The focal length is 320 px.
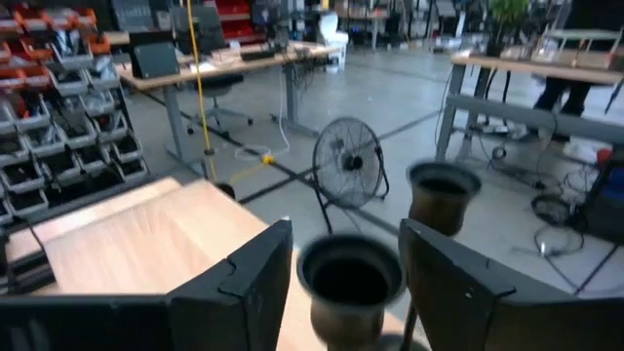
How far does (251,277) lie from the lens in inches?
2.56

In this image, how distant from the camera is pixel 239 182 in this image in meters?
2.35

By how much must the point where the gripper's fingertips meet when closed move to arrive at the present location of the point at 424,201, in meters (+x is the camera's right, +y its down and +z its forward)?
(0.038, -0.009, 0.028)

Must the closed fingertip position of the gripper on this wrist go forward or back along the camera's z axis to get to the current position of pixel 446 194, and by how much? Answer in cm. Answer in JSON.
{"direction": "forward", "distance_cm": 2.4}

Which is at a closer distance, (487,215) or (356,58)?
(487,215)

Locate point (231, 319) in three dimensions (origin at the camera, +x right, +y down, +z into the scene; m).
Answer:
(-0.013, 0.023, 0.052)

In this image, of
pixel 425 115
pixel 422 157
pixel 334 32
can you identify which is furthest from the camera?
pixel 334 32

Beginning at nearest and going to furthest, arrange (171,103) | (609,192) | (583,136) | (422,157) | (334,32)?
(609,192) → (583,136) → (171,103) → (422,157) → (334,32)

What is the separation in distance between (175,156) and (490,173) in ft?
8.53

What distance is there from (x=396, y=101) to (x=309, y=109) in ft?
3.65

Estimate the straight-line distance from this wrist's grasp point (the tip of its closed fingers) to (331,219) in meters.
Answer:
1.88

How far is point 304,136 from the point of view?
305.6cm

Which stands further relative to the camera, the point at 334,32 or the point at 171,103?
the point at 334,32

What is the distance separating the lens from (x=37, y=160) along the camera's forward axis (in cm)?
168.9

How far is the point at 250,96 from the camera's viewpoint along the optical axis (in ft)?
13.63

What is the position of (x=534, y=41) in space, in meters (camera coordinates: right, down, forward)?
(1.536, -0.953, 2.171)

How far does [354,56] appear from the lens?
5.81 metres

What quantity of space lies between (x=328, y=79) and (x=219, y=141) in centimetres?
244.4

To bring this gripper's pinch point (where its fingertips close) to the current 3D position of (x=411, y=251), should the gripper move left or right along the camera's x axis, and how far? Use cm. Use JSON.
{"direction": "right", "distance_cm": 1.9}

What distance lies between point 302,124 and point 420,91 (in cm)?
198.4

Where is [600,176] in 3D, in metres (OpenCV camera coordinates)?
(1.596, -0.010, 1.743)

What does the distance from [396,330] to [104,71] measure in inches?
82.06

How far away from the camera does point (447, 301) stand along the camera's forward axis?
0.245 feet

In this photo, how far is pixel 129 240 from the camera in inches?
13.77

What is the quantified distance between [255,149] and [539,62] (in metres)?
2.16

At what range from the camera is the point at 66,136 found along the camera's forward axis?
69.07 inches

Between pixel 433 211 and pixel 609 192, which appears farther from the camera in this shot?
pixel 609 192
